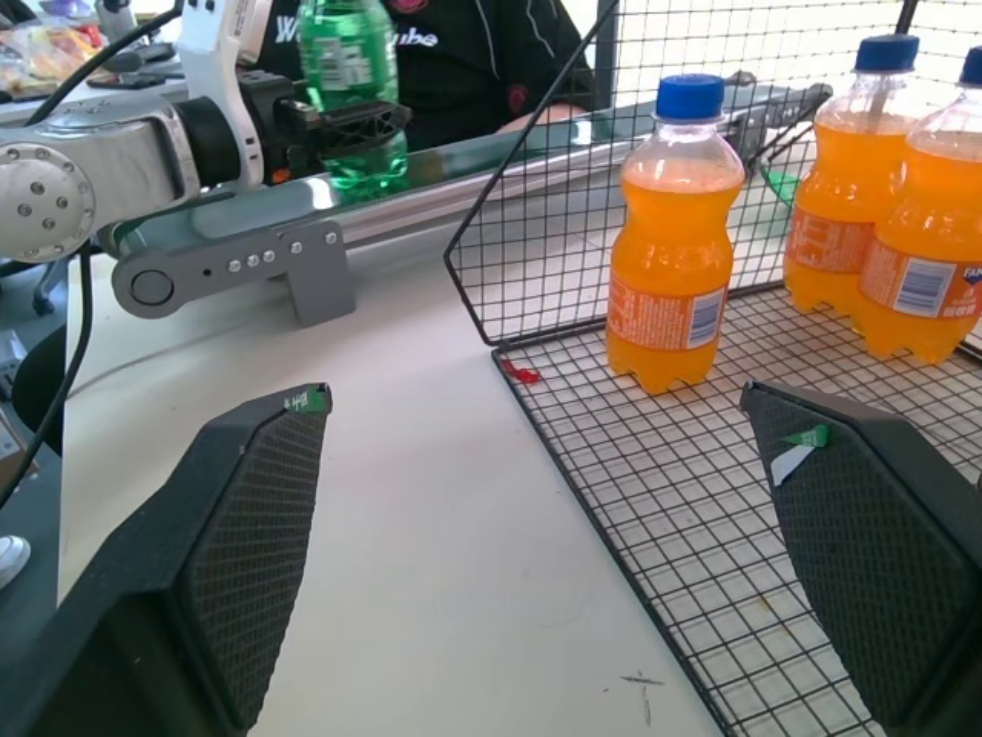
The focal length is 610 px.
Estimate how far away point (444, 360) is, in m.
0.375
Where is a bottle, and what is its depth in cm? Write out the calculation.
Position in the image: (683, 175)
Edges: (654, 392), (695, 76)
Apparent span = √((695 − 654)² + (392 − 76)²) = 319 px
Real span ≈ 15.8 cm
Distance = focal length × real span ÷ apparent span = 610 × 15.8 ÷ 319 = 30.2 cm
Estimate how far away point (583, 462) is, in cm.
29.4
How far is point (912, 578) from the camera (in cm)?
6.4
